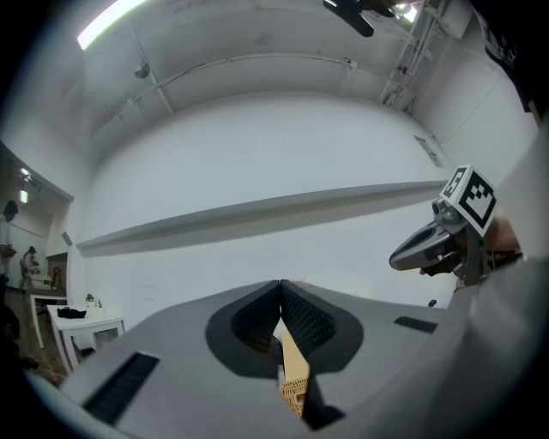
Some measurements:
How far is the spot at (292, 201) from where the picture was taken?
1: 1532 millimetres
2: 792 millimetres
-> 2: 792 millimetres
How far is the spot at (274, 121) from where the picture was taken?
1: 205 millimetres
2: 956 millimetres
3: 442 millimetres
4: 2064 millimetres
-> 2: 956 millimetres
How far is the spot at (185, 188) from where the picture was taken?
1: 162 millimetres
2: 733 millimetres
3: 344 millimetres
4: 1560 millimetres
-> 2: 733 millimetres
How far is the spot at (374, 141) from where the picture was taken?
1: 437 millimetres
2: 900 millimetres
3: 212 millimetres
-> 2: 900 millimetres
